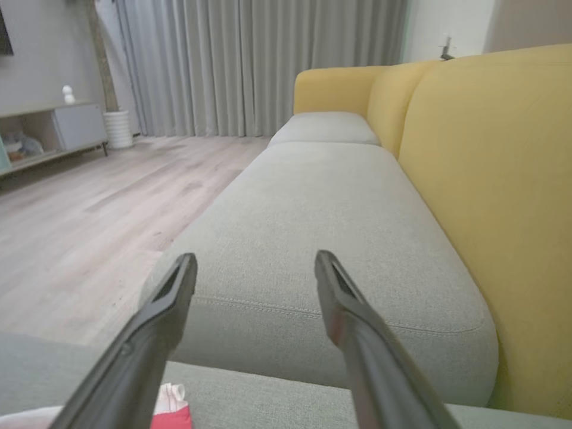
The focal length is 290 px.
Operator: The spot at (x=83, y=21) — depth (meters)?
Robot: 2.65 meters.
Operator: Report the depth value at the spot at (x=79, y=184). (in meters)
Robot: 1.92 meters.
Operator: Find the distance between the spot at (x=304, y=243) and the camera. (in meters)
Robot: 0.53 meters.
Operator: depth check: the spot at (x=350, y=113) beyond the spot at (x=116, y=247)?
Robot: Yes.
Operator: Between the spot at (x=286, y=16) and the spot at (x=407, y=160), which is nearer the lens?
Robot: The spot at (x=407, y=160).
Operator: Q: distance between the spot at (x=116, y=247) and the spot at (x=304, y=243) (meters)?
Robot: 1.00 meters.
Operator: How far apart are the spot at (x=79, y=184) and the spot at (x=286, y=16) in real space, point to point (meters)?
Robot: 2.47 meters.
